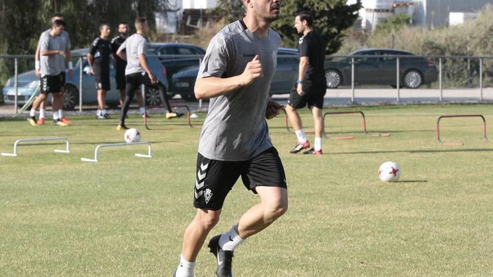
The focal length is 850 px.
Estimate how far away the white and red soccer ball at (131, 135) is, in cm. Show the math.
Edges: (123, 135), (140, 135)
Actual size ≈ 29.7 cm
Size in the image = 140 - 123 = 17 px
Depth = focal length × actual size / size in the image = 850 × 29.7 / 17 = 1485.0 cm
